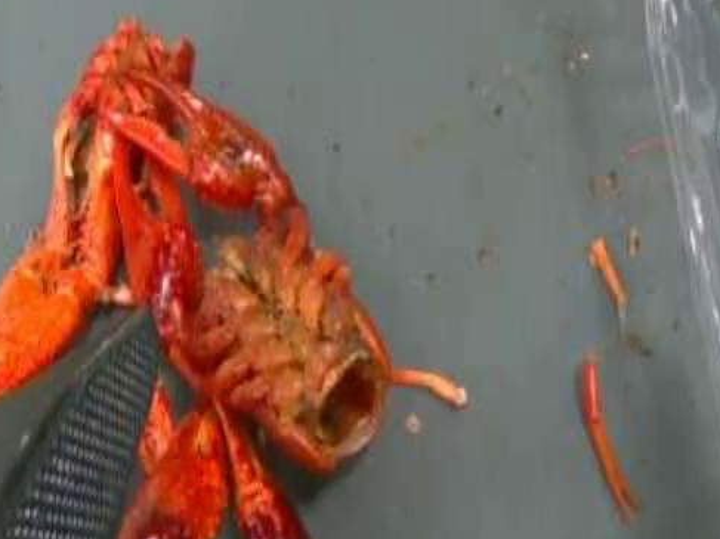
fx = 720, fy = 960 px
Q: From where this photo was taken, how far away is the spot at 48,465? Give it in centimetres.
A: about 8.7 centimetres
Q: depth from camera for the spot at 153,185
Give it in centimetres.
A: about 19.0 centimetres
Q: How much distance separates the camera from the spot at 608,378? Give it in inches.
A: about 5.9 inches
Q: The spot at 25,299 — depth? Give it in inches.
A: about 7.4 inches
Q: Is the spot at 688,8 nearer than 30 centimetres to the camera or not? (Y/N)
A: Y
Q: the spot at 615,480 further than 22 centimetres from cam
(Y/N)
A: N
